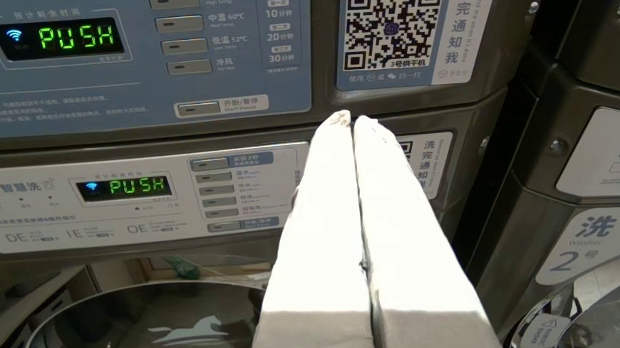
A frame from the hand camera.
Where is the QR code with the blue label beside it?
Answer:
It is on the upper machine, to the right of the upper control panel.
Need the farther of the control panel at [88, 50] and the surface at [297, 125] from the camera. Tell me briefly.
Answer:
The more distant is the surface at [297, 125].
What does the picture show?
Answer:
A white two-fingered gripper reaches toward stacked laundry machines with button panels, lit displays and QR codes.
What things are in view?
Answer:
Laundry machines, control panels, green displays, buttons, QR codes, labels, round doors, white gripper fingers
